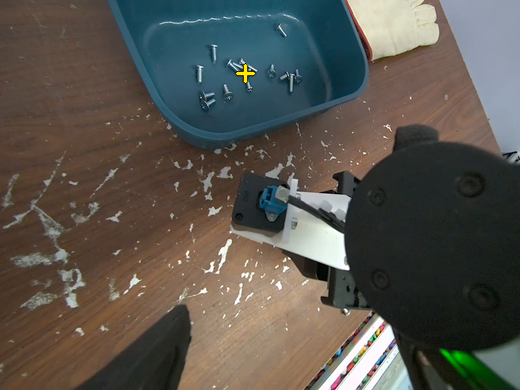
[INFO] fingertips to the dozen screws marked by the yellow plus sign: 26 cm
